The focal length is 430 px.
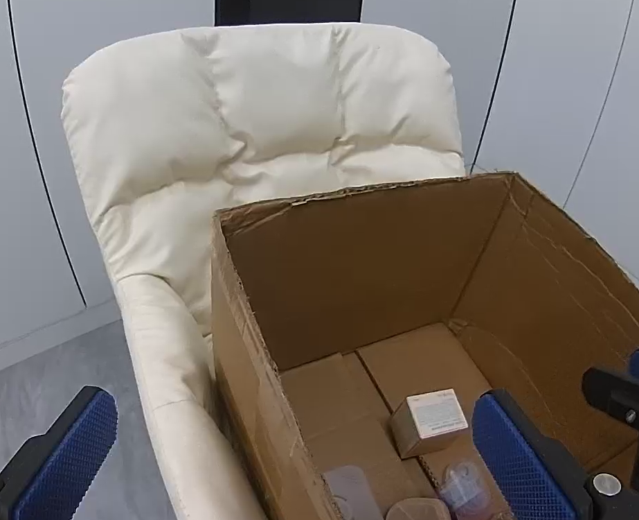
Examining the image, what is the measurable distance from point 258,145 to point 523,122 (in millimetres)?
1285

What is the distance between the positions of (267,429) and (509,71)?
1.570m

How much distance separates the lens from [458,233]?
396 millimetres

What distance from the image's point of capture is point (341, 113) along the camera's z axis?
0.527 m

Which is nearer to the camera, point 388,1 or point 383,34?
point 383,34

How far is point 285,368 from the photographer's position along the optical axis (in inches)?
16.57

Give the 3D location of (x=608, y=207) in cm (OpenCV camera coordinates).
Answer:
(100.8, -18.6, 122.0)

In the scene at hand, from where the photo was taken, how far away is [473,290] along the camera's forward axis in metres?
0.462

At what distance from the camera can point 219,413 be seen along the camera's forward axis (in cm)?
32.6

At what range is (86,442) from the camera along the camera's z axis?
0.277 feet

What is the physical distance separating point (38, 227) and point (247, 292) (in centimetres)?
63.4

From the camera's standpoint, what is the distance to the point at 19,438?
0.683 metres

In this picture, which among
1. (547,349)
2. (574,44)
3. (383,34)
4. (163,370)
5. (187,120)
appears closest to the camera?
(163,370)

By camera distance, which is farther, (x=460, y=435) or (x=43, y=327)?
(x=43, y=327)

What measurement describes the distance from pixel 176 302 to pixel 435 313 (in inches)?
11.55

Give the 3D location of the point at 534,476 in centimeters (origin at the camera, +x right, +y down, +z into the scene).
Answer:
(4.7, 4.6, 7.5)

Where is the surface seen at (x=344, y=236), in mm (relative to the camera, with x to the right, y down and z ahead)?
(19, -18, 327)

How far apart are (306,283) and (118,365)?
728mm

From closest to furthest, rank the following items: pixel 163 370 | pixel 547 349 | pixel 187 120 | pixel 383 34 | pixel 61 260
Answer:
pixel 163 370 → pixel 547 349 → pixel 187 120 → pixel 383 34 → pixel 61 260

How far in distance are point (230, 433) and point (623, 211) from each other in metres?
1.439

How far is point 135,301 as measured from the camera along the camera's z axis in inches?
13.97

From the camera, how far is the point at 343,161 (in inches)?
22.14
